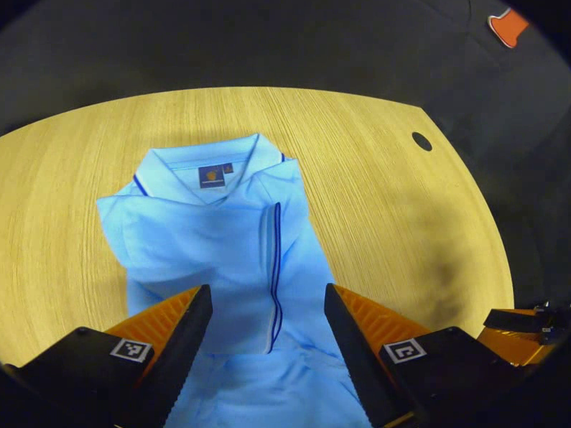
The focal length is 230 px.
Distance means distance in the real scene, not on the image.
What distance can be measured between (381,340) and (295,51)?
0.395m

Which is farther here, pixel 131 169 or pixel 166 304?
pixel 131 169

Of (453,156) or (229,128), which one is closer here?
(229,128)

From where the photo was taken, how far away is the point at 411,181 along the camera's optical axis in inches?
12.40

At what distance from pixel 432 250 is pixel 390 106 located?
1.159 feet

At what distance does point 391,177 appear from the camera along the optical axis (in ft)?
1.007

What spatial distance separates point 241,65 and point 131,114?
19.1 centimetres

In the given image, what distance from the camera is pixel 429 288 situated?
24.7 centimetres

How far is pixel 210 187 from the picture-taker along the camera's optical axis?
0.756 feet

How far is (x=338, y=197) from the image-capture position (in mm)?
273

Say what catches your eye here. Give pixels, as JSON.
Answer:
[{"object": "shirt", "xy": [233, 371]}]

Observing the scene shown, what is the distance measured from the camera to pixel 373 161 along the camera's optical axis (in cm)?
31.3

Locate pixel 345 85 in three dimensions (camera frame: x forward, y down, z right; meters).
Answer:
(0.370, -0.278, 0.121)

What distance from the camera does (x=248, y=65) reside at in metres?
0.282

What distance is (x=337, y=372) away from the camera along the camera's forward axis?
171mm

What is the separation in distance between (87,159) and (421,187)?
18.97 inches

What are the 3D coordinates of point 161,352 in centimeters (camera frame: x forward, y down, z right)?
(6.8, 6.7, -5.0)

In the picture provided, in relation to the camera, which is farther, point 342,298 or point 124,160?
point 124,160
